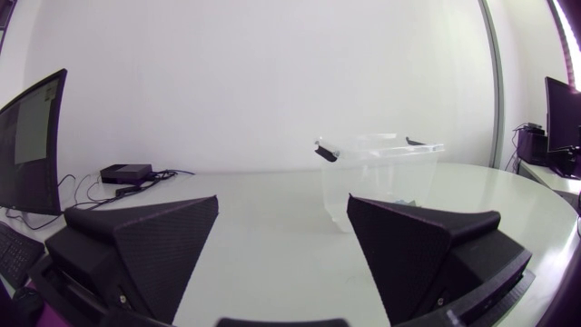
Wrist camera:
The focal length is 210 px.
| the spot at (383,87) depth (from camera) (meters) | 0.773 |
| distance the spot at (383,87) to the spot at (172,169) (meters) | 0.972 |
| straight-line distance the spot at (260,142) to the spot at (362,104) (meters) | 0.441 |
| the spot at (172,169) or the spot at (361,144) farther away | spot at (172,169) |
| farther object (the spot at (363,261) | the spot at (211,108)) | spot at (211,108) |
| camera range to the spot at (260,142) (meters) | 0.797 |
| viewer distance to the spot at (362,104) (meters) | 0.783 |
